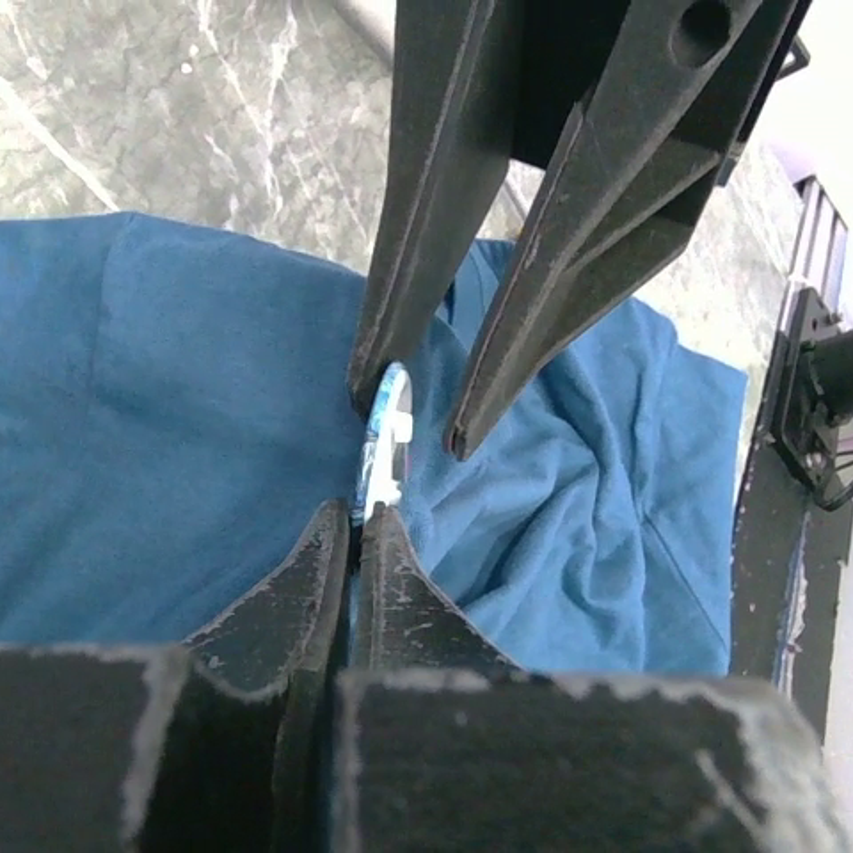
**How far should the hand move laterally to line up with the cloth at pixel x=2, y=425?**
10.1 centimetres to the left.

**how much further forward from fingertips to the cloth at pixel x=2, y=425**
Still 5.0 centimetres.

